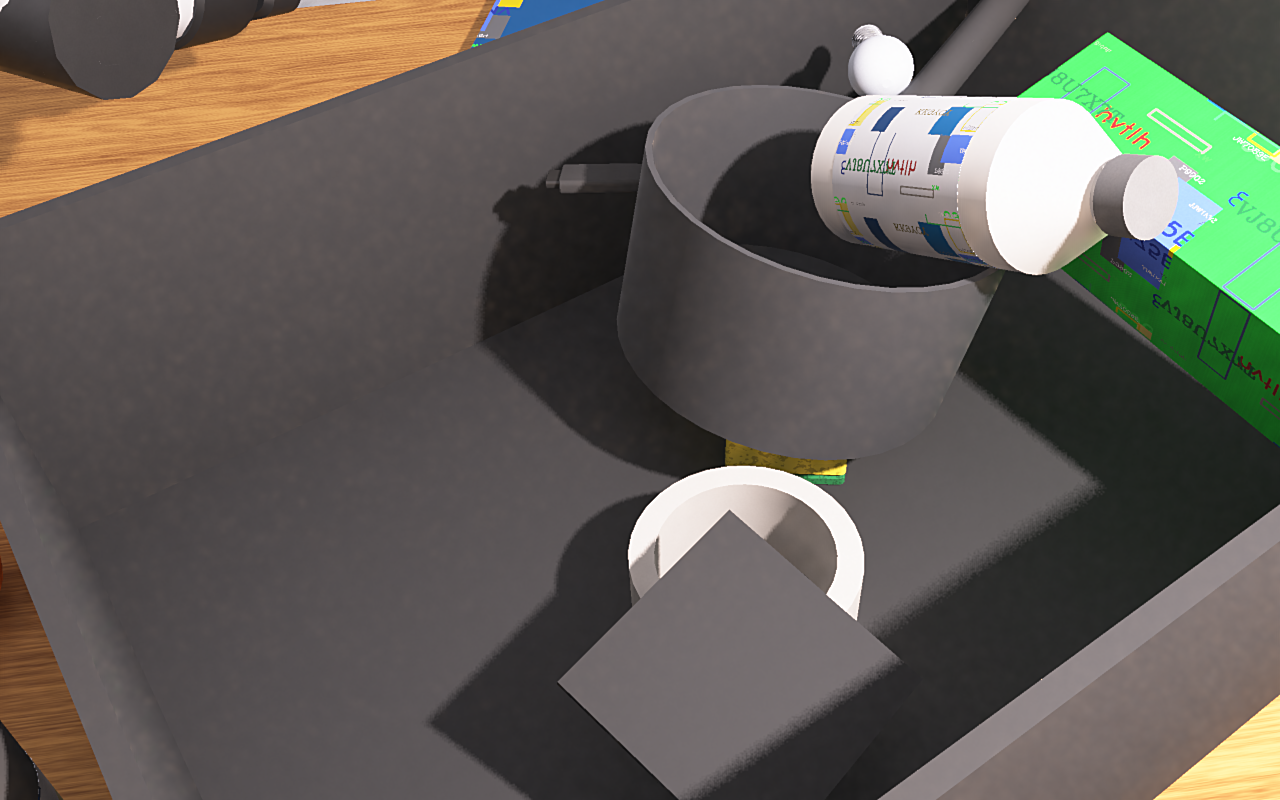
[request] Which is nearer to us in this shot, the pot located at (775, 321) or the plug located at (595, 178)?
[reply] the pot
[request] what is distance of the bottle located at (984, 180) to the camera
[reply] 0.46 meters
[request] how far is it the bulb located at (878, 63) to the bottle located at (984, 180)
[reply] 0.18 meters
